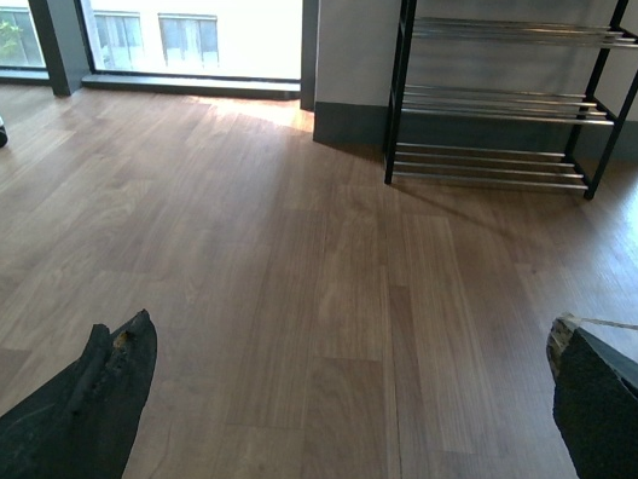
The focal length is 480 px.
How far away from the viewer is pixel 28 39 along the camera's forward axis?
165.5cm

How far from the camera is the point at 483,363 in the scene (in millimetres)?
712

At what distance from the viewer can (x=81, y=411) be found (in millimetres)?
71

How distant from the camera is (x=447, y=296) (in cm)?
82.3

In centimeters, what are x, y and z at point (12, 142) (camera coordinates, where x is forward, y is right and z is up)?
(125.3, -82.2, 26.1)

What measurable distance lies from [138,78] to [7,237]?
36.24 inches

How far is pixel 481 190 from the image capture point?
112.1 centimetres

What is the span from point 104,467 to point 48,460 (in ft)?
0.057

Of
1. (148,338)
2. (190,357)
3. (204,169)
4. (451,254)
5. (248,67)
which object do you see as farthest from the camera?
(248,67)

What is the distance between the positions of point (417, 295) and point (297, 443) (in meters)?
0.331

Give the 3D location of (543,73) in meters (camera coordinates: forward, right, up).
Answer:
(1.211, 0.563, 0.418)

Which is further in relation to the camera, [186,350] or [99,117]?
[99,117]

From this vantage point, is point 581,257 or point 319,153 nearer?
point 581,257

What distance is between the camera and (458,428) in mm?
628

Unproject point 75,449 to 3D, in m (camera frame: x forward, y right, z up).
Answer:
(0.070, -0.036, -0.031)

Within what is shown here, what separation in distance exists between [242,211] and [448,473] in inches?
25.00

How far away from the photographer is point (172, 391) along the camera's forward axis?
0.660 m

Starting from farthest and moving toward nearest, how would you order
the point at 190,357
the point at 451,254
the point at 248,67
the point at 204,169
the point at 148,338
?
the point at 248,67, the point at 204,169, the point at 451,254, the point at 190,357, the point at 148,338

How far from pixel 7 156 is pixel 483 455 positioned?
4.097 ft

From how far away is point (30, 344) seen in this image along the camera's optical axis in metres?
0.713

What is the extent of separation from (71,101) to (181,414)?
49.77 inches

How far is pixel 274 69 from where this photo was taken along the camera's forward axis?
1.674m

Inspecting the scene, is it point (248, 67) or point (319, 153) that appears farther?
point (248, 67)
